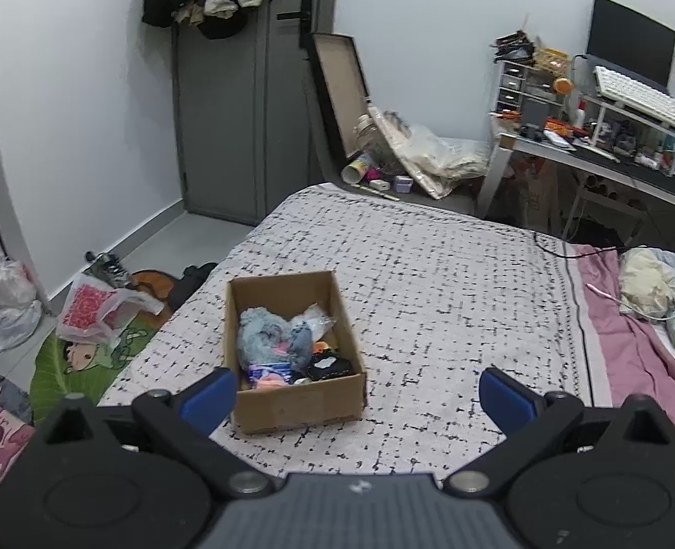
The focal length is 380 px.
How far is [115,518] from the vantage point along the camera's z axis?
0.143 feet

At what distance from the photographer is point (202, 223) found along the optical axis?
180.9 centimetres

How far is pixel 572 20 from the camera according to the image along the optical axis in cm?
87.0

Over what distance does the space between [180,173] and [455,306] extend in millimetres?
1647

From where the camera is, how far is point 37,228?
3.473 ft

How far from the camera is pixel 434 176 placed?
1.090 m

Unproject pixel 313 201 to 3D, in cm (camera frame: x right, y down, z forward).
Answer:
(-6.2, -18.4, 94.2)

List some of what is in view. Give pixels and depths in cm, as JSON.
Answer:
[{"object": "grey door", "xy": [242, 94], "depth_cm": 146.6}, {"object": "cluttered desk", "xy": [618, 165], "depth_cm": 77.7}, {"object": "open cardboard box", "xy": [303, 407], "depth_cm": 41.1}, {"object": "pink sheet", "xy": [628, 349], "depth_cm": 53.5}, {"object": "blue-grey soft toy", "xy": [267, 336], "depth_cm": 49.9}, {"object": "patterned bedspread", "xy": [440, 298], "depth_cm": 65.1}]

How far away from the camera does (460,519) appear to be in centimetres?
4.8

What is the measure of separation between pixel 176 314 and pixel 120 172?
1159mm

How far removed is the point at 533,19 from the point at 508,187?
0.614 metres

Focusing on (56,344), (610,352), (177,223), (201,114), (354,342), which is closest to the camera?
(354,342)

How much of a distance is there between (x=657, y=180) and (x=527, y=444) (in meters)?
1.142

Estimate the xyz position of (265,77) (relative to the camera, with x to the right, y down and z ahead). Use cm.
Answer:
(-30.5, -81.0, 139.2)

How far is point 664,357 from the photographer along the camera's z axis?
511 mm

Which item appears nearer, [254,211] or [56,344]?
[56,344]

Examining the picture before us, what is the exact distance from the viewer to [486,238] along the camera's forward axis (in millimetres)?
823
